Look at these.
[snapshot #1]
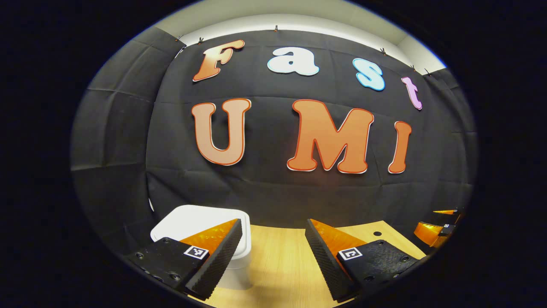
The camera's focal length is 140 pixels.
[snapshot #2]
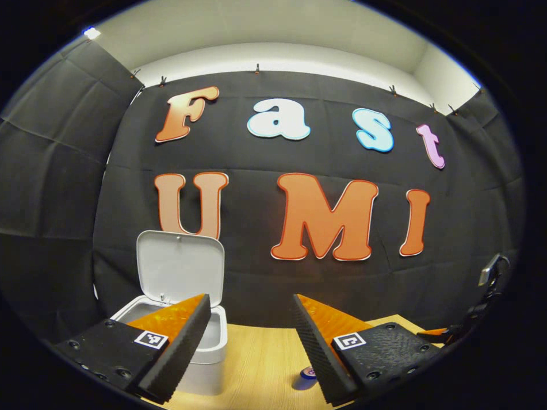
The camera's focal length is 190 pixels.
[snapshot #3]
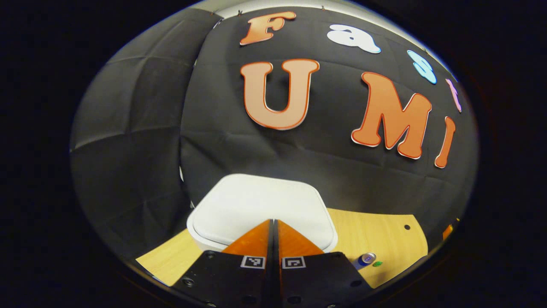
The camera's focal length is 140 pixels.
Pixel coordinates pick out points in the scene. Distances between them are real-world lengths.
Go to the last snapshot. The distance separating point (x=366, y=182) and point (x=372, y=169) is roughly 3 inches.
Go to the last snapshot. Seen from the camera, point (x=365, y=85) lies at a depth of 14 inches.
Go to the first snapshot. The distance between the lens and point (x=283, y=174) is 23 inches.
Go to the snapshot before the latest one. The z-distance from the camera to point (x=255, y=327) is 27 inches.
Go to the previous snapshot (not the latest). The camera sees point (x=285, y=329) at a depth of 27 inches.
